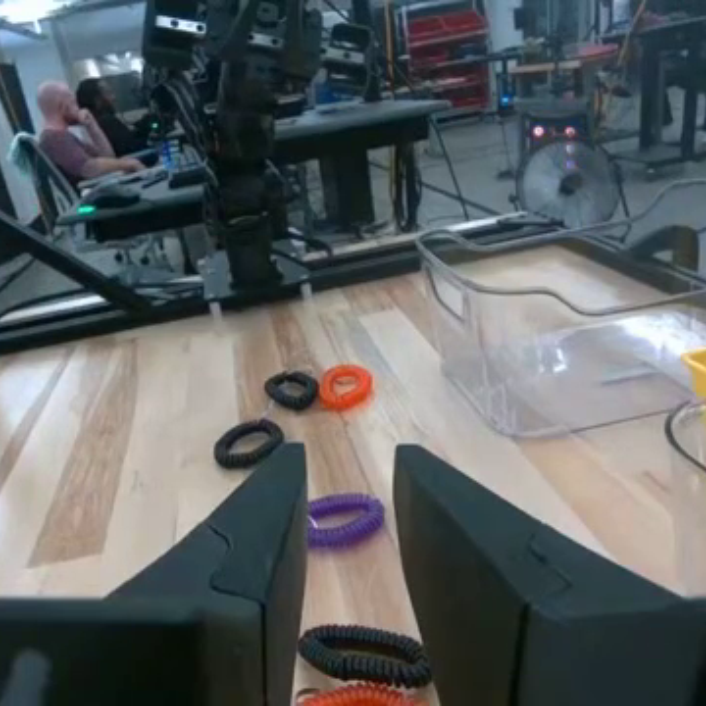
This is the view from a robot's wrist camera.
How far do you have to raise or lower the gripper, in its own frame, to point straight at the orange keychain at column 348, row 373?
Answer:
5.4 in down
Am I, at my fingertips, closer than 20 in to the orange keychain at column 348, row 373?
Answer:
yes
